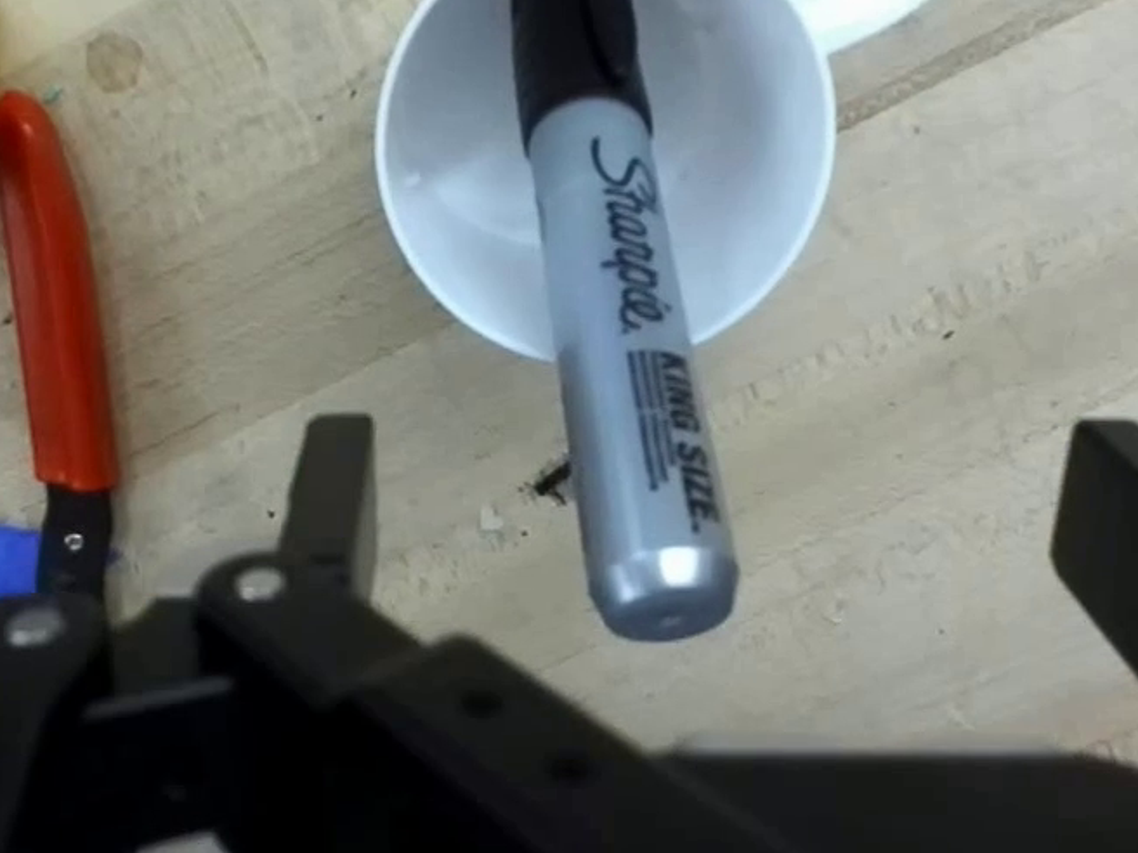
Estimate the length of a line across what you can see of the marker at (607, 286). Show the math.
Actual span ≈ 2.0 cm
Edge pixels: (549, 297), (675, 274)
Span in the image = √((675 − 549)² + (297 − 274)²) = 128 px
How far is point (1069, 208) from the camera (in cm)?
29.5
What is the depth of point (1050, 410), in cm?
30.9
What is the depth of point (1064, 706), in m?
0.334
